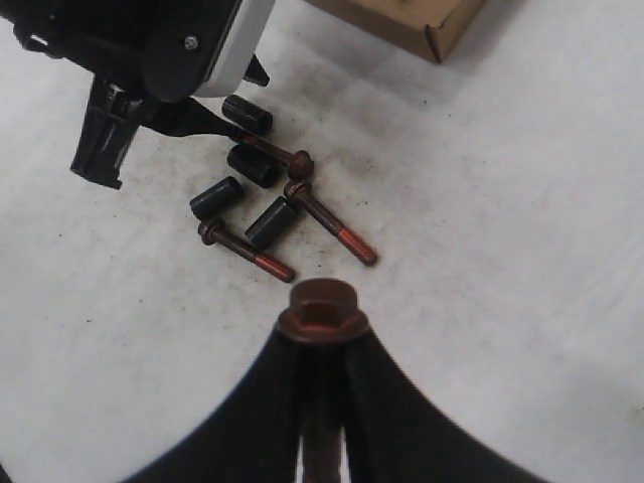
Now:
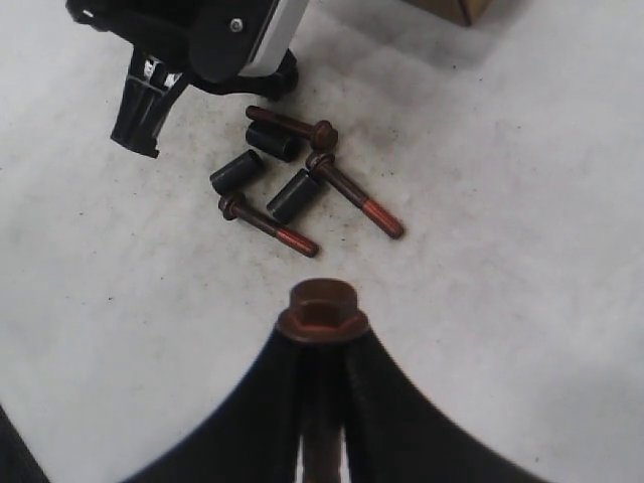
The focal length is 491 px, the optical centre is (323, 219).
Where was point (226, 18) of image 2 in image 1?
moved
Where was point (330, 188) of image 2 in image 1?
[307, 215]
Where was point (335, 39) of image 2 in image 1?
[313, 71]
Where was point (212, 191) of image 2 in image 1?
[192, 216]
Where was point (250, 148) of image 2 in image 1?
[229, 174]
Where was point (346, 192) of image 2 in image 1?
[322, 220]
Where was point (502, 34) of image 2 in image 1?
[470, 73]
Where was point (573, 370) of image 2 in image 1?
[533, 395]
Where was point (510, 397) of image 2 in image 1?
[476, 421]
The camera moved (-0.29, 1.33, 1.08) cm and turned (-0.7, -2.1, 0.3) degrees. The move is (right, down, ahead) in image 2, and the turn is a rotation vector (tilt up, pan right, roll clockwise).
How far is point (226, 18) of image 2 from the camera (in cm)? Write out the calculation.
Same point in image 1: it moved, so can't triangulate
Estimated depth: about 19.4 cm
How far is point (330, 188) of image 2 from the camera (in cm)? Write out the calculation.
Same point in image 1: (307, 215)
Lens distortion: small
With the camera's turn undone = (307, 215) rotated by (0.7, 2.1, -0.3) degrees = (325, 209)
Parallax in y = 209 - 188 = 21 px
Pixels from centre = 209 - 219 = -10 px
Depth = (focal length * move down - pixels from centre * move ahead) / parallax = (491 * 1.33 - (-10) * 1.08) / 21 = (653.03 - (-10.8)) / 21 = 663.83 / 21 = 31.6 cm
